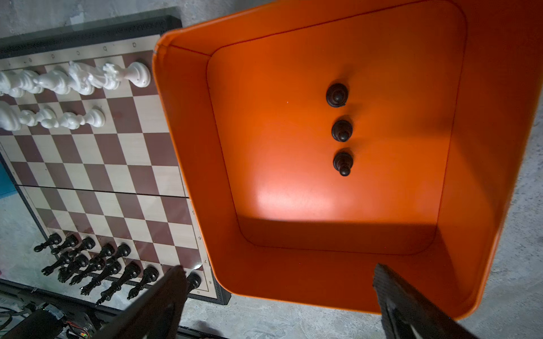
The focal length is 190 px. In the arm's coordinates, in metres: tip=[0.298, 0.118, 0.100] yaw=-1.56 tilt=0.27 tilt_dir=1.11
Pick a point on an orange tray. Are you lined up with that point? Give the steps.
Orange tray: at (199, 132)
Where the gripper would land: (300, 191)
Gap right in the picture ≈ -0.077 m
Gap up in the picture ≈ 0.053 m
Picture right, in the arm's axes = (cos(yaw), sin(yaw)) = (cos(-1.56), sin(-1.56)) = (0.011, -1.000)
Picture up, in the arm's axes = (-sin(yaw), cos(yaw)) = (1.000, 0.011)
Move = gap right × picture right + gap up × picture up = -0.077 × (0.011, -1.000) + 0.053 × (1.000, 0.011) = (0.052, 0.078) m
Target = tip + move = (0.298, 0.118) + (0.052, 0.078) = (0.350, 0.196) m
Distance to move = √(0.052² + 0.078²) = 0.094 m
Lined up (within 0.02 m)? 0.094 ≥ 0.02, so no
